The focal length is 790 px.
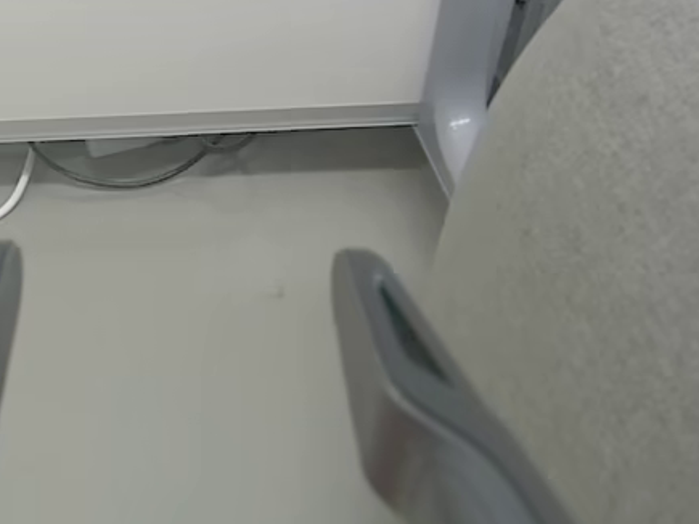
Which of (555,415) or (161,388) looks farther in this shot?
(161,388)

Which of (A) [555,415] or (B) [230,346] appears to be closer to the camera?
(A) [555,415]

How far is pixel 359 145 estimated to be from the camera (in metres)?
0.717

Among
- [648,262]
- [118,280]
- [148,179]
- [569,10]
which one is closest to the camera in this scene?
[648,262]

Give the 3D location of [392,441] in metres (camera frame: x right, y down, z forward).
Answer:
(0.004, 0.018, 0.084)

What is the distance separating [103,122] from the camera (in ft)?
1.901

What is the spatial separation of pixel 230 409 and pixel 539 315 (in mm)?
291

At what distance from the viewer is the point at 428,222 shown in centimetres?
65.6

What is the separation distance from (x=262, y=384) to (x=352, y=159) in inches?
10.00

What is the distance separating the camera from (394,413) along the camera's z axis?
0.082 meters

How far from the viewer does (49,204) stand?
0.619 metres

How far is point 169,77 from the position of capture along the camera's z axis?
0.564 metres

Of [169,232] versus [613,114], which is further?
[169,232]

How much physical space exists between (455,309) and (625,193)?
4.88 inches

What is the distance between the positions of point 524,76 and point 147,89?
337mm

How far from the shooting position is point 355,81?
1.970ft

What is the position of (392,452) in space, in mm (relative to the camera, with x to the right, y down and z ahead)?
(4, 20, 85)

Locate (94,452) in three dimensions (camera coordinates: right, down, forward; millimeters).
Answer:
(-158, 119, 472)

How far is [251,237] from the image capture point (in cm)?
62.3

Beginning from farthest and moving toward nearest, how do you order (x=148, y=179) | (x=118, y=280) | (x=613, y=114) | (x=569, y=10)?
(x=148, y=179) > (x=118, y=280) > (x=569, y=10) > (x=613, y=114)

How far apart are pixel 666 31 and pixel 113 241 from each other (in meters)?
0.453

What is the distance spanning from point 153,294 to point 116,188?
12.6 cm

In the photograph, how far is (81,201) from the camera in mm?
627
